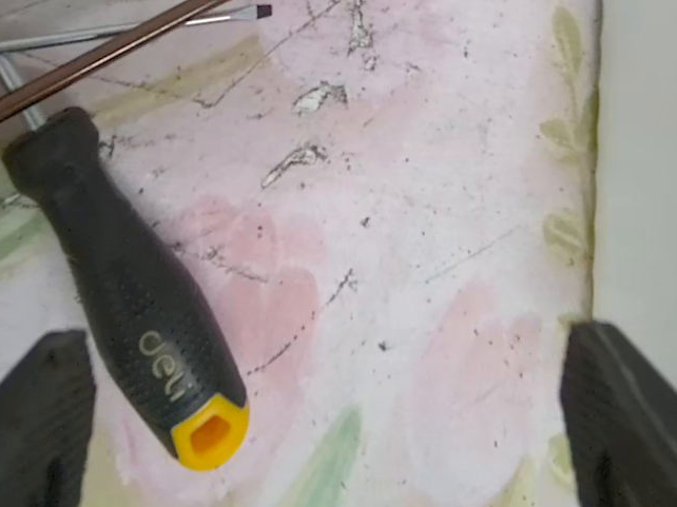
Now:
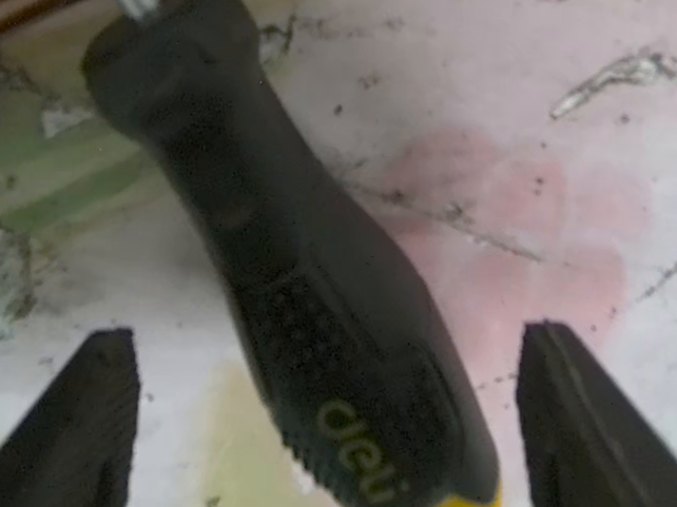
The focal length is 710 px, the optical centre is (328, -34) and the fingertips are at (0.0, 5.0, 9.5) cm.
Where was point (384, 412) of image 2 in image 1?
[179, 341]
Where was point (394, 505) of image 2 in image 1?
[185, 401]
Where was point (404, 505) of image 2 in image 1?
[191, 400]
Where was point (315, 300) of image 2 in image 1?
[138, 275]
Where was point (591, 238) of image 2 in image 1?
[294, 264]
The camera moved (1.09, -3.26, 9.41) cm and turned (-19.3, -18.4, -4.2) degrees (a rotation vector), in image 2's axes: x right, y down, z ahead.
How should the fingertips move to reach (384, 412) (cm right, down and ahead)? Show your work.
Same point in image 1: (179, 341)
Lens distortion: small
With the camera's turn undone = (179, 341) rotated by (19.3, 18.4, 4.2) degrees = (399, 65)
Shift in y = 65 - 412 = -347 px
Pixels from centre = 65 - (-34) = 99 px
Depth = (focal length × move down - pixels from centre × move ahead) / shift = (710 × (-3.26) - 99 × 9.41) / (-347) = (-2314.6 - 931.59) / (-347) = -3246.19 / (-347) = 9.4 cm
Right of the camera ≈ 0.7 cm
Down from the camera ≈ 5.5 cm
Offset = (right, down, depth) - fingertips = (0.7, 5.5, 9.4) - (0.0, 5.0, 9.5) = (0.7, 0.5, -0.1) cm
Between the fingers? yes
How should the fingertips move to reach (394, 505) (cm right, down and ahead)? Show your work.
Same point in image 1: (185, 401)
Lens distortion: small
With the camera's turn undone = (185, 401) rotated by (19.3, 18.4, 4.2) degrees = (402, 112)
Shift in y = 112 - 505 = -393 px
Pixels from centre = 112 - (-34) = 146 px
Depth = (focal length × move down - pixels from centre × move ahead) / shift = (710 × (-3.26) - 146 × 9.41) / (-393) = (-2314.6 - 1373.86) / (-393) = -3688.46 / (-393) = 9.4 cm
Right of the camera ≈ 0.9 cm
Down from the camera ≈ 6.7 cm
Offset = (right, down, depth) - fingertips = (0.9, 6.7, 9.4) - (0.0, 5.0, 9.5) = (0.9, 1.7, -0.1) cm
Between the fingers? maybe
